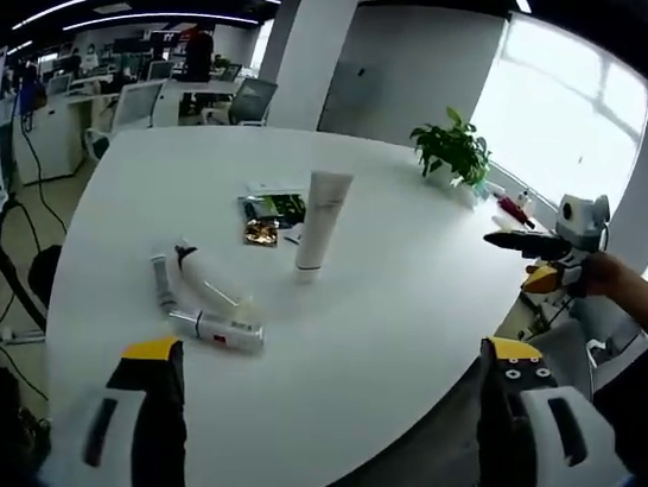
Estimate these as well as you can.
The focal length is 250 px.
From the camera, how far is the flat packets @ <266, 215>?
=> I'd estimate 51.4 cm.
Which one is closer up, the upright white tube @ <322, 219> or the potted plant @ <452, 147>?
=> Closer: the upright white tube
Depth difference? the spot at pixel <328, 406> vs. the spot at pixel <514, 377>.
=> Estimated 19.1 cm.
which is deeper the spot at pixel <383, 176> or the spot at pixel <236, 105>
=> The farther one is the spot at pixel <236, 105>.
